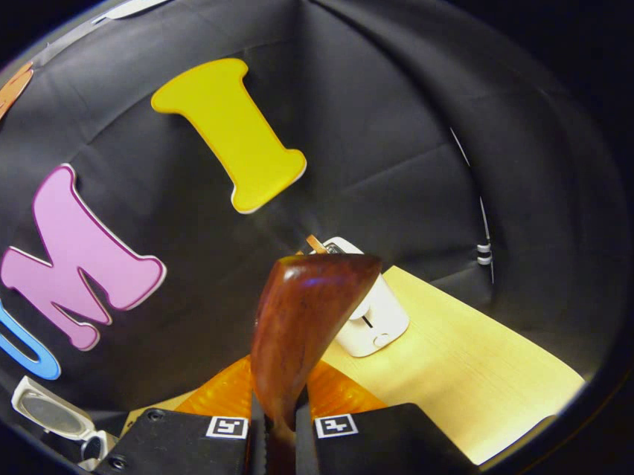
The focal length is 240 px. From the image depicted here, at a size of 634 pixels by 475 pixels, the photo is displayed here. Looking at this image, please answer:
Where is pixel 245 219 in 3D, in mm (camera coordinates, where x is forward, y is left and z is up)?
(388, 120, 35)

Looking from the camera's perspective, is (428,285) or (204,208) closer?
(204,208)

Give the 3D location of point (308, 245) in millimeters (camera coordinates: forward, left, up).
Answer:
(473, 17, -18)

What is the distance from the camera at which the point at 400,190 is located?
18.02 inches

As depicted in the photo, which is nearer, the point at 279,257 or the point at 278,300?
the point at 278,300

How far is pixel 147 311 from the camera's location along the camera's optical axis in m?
0.332

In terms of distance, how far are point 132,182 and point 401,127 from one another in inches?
19.35

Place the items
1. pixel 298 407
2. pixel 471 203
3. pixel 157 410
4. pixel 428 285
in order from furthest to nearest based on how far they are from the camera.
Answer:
pixel 471 203
pixel 428 285
pixel 298 407
pixel 157 410

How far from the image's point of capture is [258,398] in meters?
0.076

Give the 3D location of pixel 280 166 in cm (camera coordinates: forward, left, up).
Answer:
(39.5, 5.9, 14.2)

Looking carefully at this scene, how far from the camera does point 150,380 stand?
37.8 cm

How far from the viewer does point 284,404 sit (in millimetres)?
75

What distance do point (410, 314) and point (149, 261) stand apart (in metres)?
0.451

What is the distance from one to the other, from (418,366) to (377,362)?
0.241 ft

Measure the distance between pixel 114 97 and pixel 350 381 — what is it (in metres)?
0.507

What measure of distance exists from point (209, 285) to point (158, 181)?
0.225 m

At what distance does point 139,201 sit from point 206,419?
0.361m

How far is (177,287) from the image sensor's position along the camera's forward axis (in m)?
0.352

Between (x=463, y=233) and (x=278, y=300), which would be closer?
(x=278, y=300)

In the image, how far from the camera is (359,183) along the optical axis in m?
0.450

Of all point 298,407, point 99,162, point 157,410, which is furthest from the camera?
point 99,162

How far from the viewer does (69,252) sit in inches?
9.07

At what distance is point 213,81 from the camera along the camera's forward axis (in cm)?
28.6
